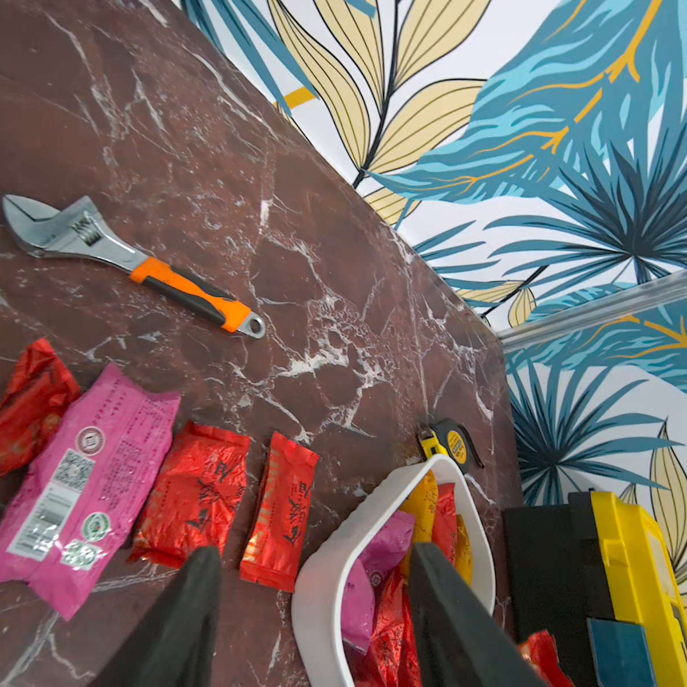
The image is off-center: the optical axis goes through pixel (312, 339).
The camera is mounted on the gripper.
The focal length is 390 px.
Could you work out the 3D offset from the gripper's fingertips to the pink sachet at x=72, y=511? Three numbers please, in centimeters, along the camera axes: x right, y down, z forward.
(-12.8, 3.3, 10.8)

